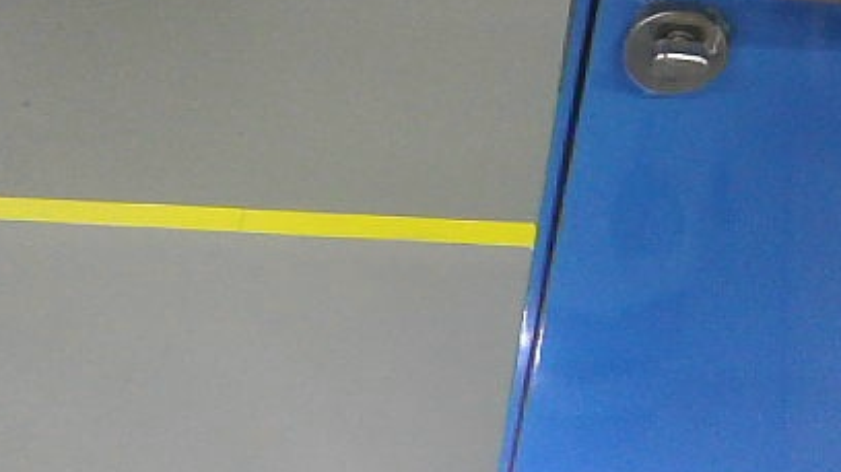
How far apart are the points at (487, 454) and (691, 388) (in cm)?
71.2
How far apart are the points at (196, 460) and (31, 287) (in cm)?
46.3
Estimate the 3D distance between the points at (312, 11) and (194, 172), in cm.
50.5
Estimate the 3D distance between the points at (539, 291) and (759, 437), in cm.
23.4
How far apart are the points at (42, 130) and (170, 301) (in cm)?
51.3
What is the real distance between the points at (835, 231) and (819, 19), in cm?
16.0
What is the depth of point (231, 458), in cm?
146.4
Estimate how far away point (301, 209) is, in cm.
177.2
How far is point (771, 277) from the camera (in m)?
0.666
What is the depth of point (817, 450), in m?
0.806
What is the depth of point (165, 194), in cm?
180.0
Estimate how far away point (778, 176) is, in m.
0.604
